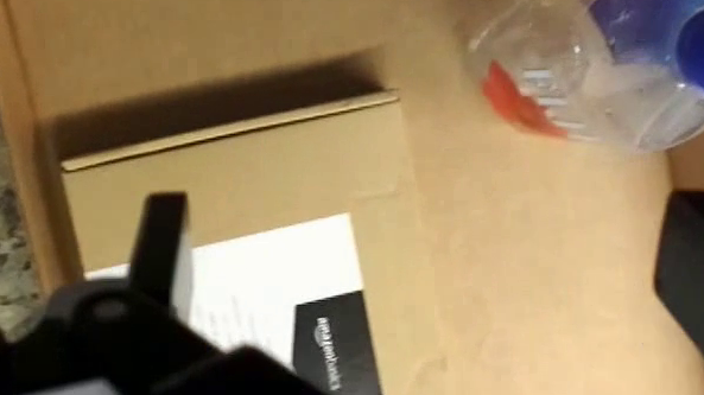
From where the picture was taken, the spot at pixel [443, 93] is about 44.6 cm away.
distance from the spot at pixel [633, 368] to the spot at pixel [293, 202] is roughly 21.1 cm
The distance of the spot at pixel [549, 179] from the spot at pixel [135, 72] is about 21.9 cm.
The spot at pixel [633, 368] appears at a camera distance of 48.7 cm.
From the viewpoint of this photo, the spot at pixel [135, 72] is 41.4 cm away.
Between the spot at pixel [470, 256] and the spot at pixel [534, 61], the one more in the foreground is the spot at pixel [534, 61].
